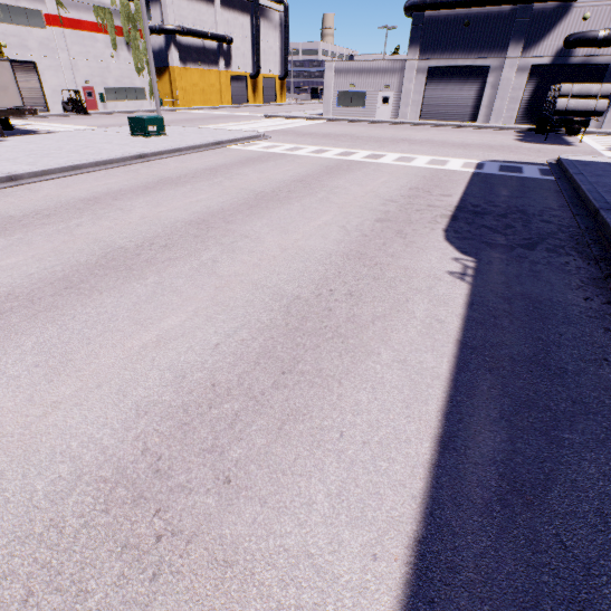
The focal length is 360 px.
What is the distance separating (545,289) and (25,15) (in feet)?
155

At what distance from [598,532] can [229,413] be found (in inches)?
114

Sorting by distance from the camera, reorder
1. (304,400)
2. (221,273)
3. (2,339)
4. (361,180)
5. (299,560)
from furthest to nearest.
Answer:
(361,180) → (221,273) → (2,339) → (304,400) → (299,560)

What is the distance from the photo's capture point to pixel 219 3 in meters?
50.5

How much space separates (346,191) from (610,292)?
6.88 metres

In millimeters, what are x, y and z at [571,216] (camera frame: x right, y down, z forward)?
(6605, -2253, 9131)

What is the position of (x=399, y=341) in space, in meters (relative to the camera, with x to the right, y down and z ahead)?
(1.13, 0.42, 4.42)

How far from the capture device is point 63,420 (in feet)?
10.5

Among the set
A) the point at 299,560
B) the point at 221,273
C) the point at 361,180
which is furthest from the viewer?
the point at 361,180

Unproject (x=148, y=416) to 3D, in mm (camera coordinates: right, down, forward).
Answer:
(-1463, 1015, 3288)

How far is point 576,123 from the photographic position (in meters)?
23.4

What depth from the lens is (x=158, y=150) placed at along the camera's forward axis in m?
15.0

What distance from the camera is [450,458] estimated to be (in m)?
3.08

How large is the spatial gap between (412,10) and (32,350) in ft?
125

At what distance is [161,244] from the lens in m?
6.79

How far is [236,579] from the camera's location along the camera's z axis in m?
2.27

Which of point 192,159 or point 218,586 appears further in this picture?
point 192,159

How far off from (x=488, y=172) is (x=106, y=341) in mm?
14490

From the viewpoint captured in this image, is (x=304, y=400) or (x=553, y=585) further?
(x=304, y=400)

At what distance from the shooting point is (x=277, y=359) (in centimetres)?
404

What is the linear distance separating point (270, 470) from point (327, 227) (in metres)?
5.92

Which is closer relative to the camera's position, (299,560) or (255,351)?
(299,560)

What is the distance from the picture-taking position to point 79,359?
3902 millimetres
